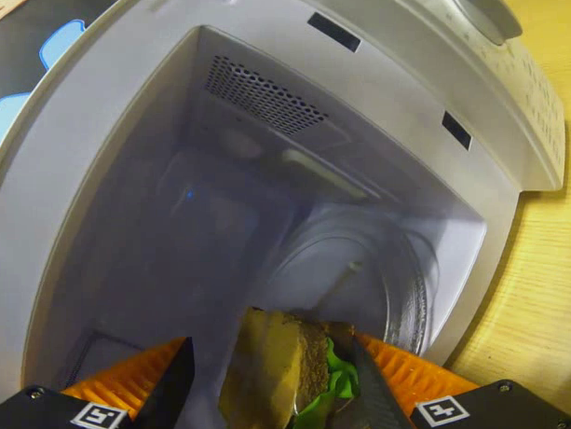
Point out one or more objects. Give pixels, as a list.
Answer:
- sandwich (283, 392)
- round glass turntable (354, 275)
- round knob (483, 9)

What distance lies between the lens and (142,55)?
73 millimetres

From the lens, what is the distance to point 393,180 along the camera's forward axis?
152 millimetres

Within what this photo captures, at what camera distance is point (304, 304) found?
0.864ft

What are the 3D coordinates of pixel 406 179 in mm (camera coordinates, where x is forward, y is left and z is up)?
(143, -60, 20)

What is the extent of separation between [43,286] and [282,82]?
11.5 cm

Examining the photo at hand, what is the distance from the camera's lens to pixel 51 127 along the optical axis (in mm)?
63

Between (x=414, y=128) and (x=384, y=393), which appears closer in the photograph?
(x=384, y=393)

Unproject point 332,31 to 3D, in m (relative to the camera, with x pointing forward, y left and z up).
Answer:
(0.097, -0.019, 0.081)

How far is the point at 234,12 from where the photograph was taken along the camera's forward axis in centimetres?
8.3

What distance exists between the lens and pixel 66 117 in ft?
0.215

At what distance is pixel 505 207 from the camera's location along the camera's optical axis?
14.0cm

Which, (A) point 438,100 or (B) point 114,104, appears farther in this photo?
(A) point 438,100

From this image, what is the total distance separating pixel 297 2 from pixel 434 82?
0.224 feet

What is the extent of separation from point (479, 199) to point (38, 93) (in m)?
0.185

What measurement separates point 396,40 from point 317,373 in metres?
0.158

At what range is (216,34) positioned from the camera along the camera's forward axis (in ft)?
0.277
